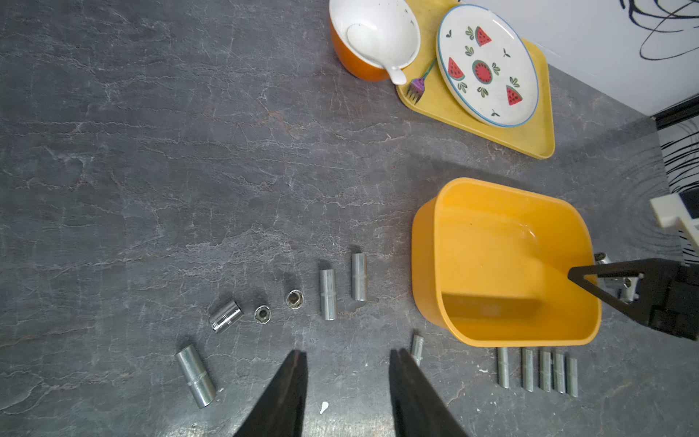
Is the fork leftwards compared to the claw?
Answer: No
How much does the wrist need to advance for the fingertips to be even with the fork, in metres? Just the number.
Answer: 0.331
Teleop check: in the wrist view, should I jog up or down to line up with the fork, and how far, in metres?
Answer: up 0.089
